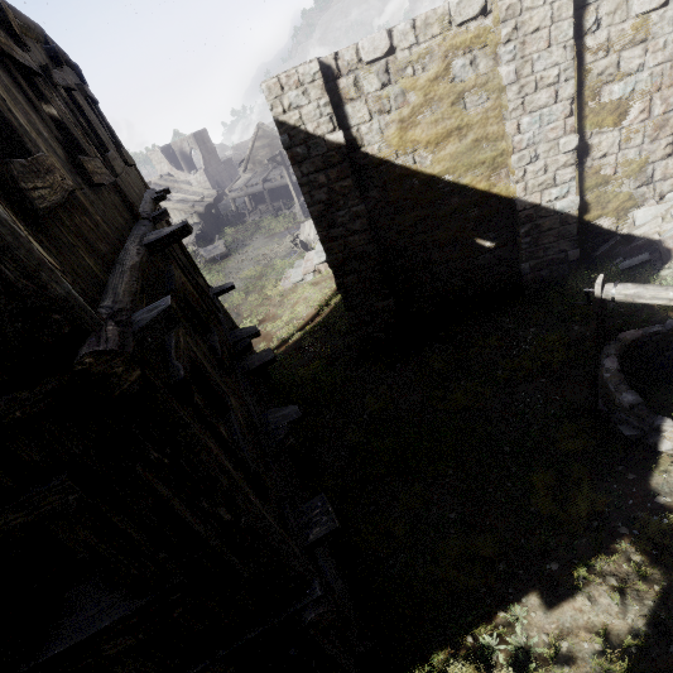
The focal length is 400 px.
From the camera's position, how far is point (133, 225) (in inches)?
221

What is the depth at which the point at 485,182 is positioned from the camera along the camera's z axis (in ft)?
32.1

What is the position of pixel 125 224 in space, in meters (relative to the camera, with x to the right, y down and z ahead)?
(-2.66, -1.41, 5.14)

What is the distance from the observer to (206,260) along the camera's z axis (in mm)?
29241

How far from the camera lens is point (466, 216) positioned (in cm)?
1022

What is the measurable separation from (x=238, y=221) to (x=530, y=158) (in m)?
31.5

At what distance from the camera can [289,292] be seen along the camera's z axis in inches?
812

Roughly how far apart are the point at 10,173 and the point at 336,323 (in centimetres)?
1353

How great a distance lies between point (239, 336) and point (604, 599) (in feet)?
22.8

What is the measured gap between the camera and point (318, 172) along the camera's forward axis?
9.65 metres

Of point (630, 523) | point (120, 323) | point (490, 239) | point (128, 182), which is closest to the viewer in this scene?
point (120, 323)

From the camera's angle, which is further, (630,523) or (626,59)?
(626,59)

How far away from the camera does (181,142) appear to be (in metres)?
55.3

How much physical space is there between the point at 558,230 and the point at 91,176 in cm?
980

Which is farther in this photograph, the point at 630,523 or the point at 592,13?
the point at 592,13

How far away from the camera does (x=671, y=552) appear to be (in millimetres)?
4472

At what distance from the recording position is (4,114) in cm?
288

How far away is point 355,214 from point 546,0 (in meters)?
5.12

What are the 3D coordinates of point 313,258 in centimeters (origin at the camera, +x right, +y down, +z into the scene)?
(-117, -388, 2042)

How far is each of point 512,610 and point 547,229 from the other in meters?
8.44

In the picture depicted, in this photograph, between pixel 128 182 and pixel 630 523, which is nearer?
pixel 630 523

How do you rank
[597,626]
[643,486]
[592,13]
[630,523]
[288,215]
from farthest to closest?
[288,215] → [592,13] → [643,486] → [630,523] → [597,626]

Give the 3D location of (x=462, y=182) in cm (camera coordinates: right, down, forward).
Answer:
(296, -361, 980)
